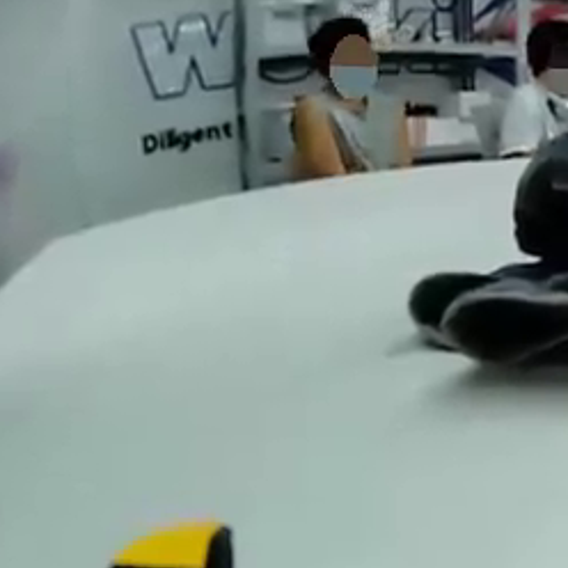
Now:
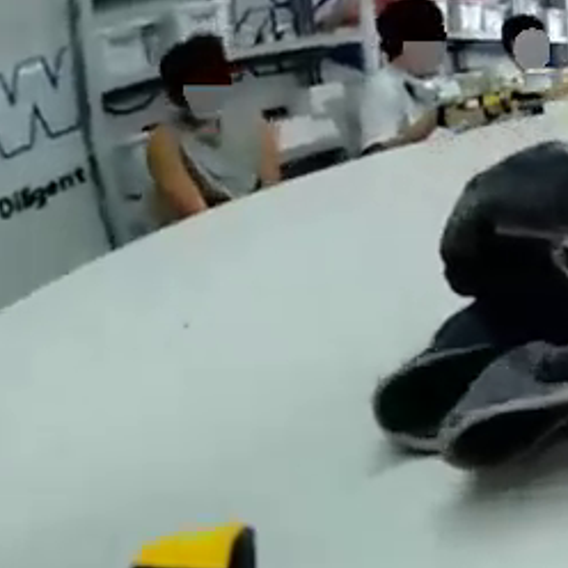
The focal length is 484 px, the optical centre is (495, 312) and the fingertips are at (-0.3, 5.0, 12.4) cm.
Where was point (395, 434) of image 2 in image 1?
[421, 326]
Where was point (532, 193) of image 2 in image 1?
out of view
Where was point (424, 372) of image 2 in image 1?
[454, 278]
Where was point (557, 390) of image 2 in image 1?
[550, 294]
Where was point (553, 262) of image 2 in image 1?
out of view
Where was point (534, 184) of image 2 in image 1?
out of view
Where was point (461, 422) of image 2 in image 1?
[461, 300]
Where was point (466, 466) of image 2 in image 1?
[470, 354]
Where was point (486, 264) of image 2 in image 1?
[544, 220]
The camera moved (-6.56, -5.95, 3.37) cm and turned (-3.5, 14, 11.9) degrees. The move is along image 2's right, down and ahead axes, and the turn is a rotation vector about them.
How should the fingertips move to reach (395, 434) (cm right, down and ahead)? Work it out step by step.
Match in image 1: (421, 326)
Lens distortion: small
With the camera's turn undone = (421, 326) rotated by (3.5, -14, -11.9) degrees = (295, 325)
Shift in y = 325 - 434 = -109 px
Pixels from centre = 325 - 312 = 13 px
Depth = (focal length × move down - pixels from centre × move ahead) / shift = (484 × (-5.95) - 13 × 3.37) / (-109) = (-2879.8 - 43.81) / (-109) = -2923.61 / (-109) = 26.8 cm
Right of the camera ≈ -5.8 cm
Down from the camera ≈ 7.0 cm
Offset = (right, down, depth) - fingertips = (-5.8, 7.0, 26.8) - (-0.3, 5.0, 12.4) = (-5.5, 2.0, 14.4) cm
Would closing now pinch that exact spot? no
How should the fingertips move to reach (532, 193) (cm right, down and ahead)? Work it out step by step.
Match in image 1: out of view, so can't triangulate
Estimated depth ≈ 29.5 cm
Right of the camera ≈ 2.3 cm
Down from the camera ≈ -7.4 cm
Offset = (right, down, depth) - fingertips = (2.3, -7.4, 29.5) - (-0.3, 5.0, 12.4) = (2.6, -12.4, 17.1) cm
Would closing now pinch that exact spot? no
